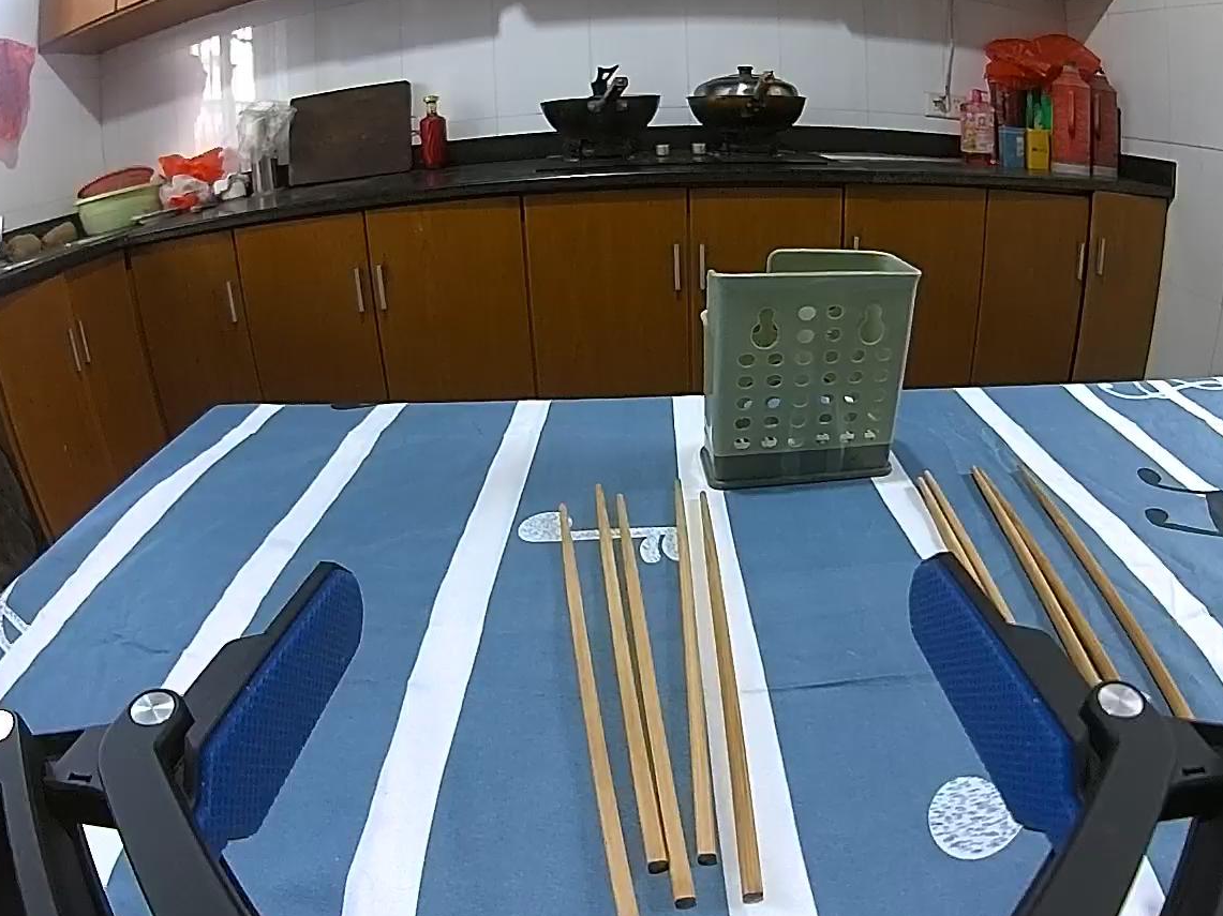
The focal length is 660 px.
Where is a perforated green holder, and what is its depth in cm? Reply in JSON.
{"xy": [808, 339], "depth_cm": 39.3}
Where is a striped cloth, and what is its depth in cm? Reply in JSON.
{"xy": [421, 866], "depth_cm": 17.6}
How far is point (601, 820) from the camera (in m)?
0.199
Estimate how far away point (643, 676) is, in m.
0.269
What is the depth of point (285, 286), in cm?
147.5
